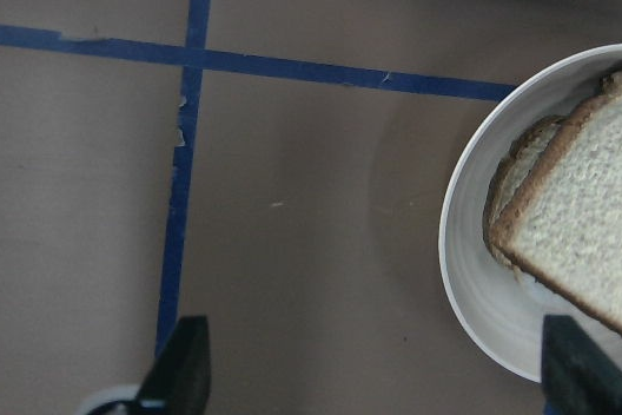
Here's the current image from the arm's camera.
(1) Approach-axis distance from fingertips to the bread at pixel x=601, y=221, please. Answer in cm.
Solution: 10.7 centimetres
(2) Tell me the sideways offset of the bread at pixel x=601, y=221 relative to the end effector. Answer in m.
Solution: 0.121 metres to the right
